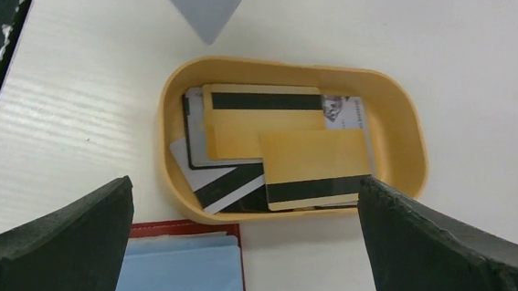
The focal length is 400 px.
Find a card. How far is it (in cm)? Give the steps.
Position in the image: (316, 161)
Edge pixels: (313, 130), (321, 205)
Span in pixels = √((321 − 313)² + (205 − 130)²) = 75 px
Real span ≈ 5.4 cm
Depth = focal length × real span / span in pixels = 400 × 5.4 / 75 = 28.8 cm
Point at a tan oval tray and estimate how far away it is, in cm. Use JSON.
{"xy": [394, 122], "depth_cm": 30.6}
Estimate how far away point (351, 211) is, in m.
0.286
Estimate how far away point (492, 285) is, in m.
0.067
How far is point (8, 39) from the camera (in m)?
0.247
